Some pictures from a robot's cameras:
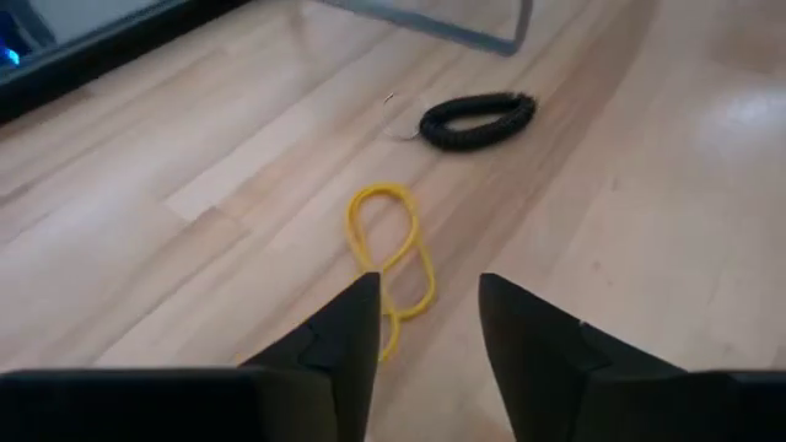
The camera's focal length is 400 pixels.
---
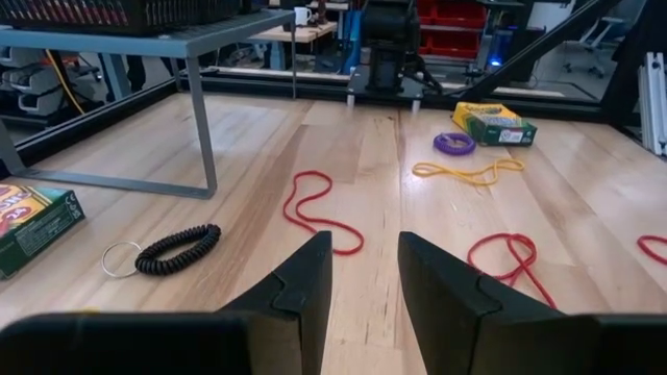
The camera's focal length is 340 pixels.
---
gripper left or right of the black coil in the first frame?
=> Left
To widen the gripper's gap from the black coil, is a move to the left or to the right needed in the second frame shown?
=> Right
